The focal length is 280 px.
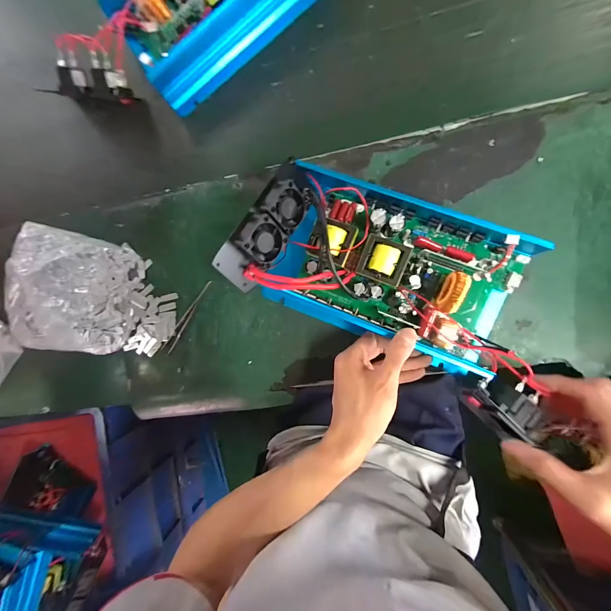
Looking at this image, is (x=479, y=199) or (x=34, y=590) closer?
(x=479, y=199)

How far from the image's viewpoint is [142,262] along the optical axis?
378mm

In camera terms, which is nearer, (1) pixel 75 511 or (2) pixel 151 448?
(1) pixel 75 511

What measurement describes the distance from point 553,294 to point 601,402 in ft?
0.406

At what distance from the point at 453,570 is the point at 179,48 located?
2.230 ft

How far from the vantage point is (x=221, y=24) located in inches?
13.49

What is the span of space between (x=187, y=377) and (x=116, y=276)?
170 mm

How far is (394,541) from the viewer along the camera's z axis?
0.316m

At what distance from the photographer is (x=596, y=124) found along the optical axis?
0.298 m

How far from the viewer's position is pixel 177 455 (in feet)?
2.516

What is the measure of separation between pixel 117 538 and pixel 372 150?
2.619 feet

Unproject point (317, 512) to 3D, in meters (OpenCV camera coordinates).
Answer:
(0.014, 0.235, 0.315)

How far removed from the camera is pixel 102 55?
1.175ft

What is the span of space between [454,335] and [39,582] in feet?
2.342

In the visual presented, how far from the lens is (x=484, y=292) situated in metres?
0.302

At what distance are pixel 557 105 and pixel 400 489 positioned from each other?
491 millimetres

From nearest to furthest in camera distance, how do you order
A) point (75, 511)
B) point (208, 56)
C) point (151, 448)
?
point (208, 56), point (75, 511), point (151, 448)

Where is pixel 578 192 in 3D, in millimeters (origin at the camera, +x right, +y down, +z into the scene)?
(296, -122, 300)

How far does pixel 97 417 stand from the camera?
555 mm

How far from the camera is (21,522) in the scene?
17.59 inches

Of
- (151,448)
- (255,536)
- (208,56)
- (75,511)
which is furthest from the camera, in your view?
(151,448)

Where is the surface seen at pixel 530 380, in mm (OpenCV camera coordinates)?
(217, 72, 266)

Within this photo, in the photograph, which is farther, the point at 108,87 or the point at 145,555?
the point at 145,555
